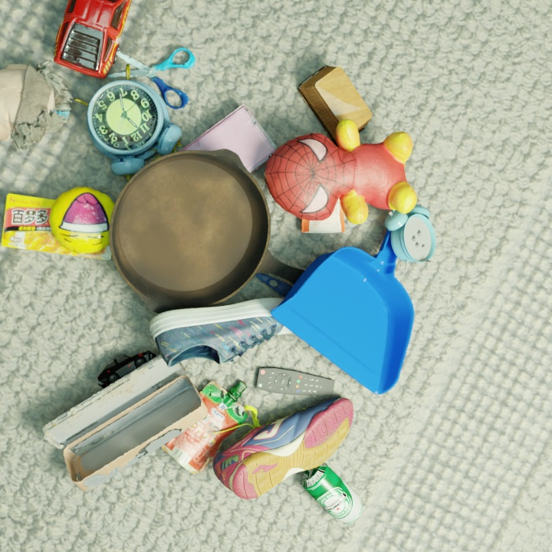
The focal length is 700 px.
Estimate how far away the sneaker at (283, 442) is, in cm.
107.3
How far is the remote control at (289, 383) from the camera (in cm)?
110.1
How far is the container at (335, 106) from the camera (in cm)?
104.9
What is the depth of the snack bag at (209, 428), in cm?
106.8
